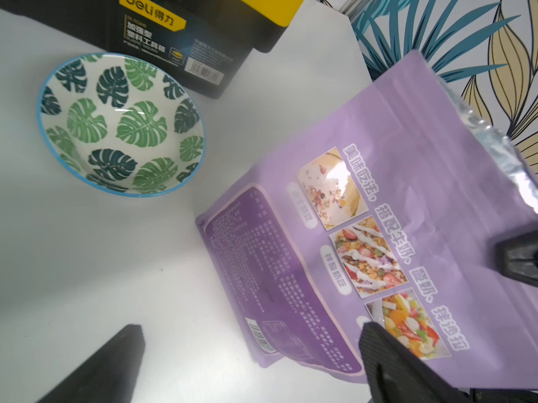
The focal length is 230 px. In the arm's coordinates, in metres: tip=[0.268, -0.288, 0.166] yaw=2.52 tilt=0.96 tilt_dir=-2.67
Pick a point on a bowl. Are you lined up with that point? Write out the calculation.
Bowl: at (120, 123)
Where the gripper would land if lowered straight down: (163, 308)
Offset right in the image ≈ -0.064 m
Offset up in the image ≈ 0.162 m
Image right, in the arm's axes = (cos(yaw), sin(yaw)) = (cos(2.52), sin(2.52)) = (-0.813, 0.582)
Image up, in the arm's axes = (-sin(yaw), cos(yaw)) = (-0.582, -0.813)
Move = offset right * image right + offset up * image up = -0.064 * (-0.813, 0.582) + 0.162 * (-0.582, -0.813) = (-0.042, -0.169) m
Goal = tip + move = (0.268, -0.288) + (-0.042, -0.169) = (0.226, -0.457) m
Length of the move = sqrt((-0.042)^2 + (-0.169)^2) = 0.174 m
Lined up (within 0.02 m)? 0.174 >= 0.02, so no
